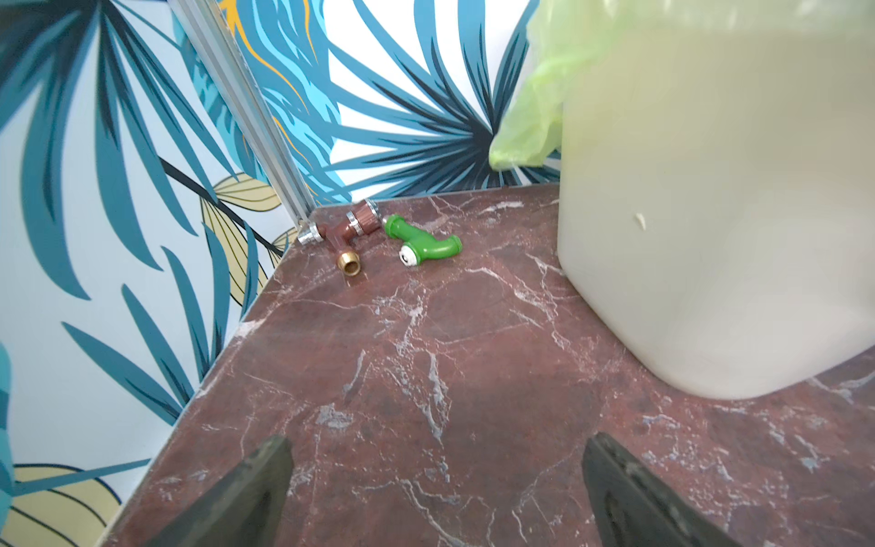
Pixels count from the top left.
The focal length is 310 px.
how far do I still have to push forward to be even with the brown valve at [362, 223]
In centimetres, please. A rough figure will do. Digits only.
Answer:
30
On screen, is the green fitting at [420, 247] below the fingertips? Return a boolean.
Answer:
false
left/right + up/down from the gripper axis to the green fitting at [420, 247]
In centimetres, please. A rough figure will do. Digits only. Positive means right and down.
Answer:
-2, 4
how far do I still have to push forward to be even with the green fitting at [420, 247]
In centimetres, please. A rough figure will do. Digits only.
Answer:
25
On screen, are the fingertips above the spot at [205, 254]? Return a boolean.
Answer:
false
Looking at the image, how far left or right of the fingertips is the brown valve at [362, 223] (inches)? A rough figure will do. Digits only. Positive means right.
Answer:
-4
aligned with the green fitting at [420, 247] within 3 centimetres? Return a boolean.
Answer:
false
